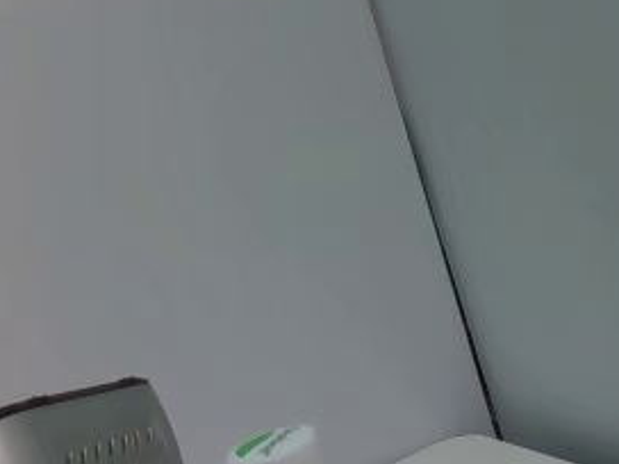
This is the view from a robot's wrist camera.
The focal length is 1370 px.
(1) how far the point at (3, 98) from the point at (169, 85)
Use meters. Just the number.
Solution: 0.103
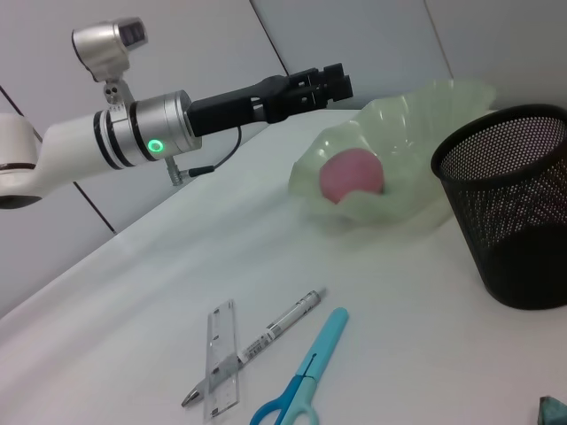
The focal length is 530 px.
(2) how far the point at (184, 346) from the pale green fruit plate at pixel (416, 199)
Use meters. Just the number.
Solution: 0.253
